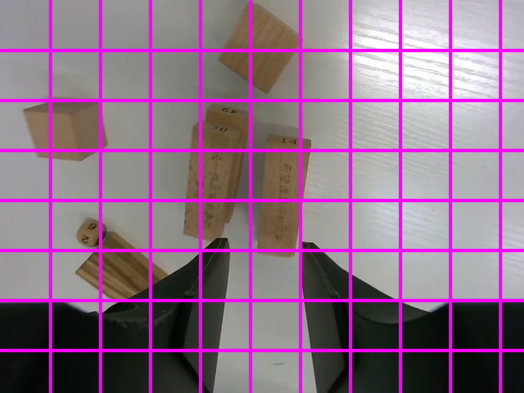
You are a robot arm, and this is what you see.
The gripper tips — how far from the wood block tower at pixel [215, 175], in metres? 0.061
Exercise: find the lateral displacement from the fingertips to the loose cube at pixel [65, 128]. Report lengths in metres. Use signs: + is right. -0.115
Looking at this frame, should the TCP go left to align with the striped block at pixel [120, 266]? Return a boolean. true
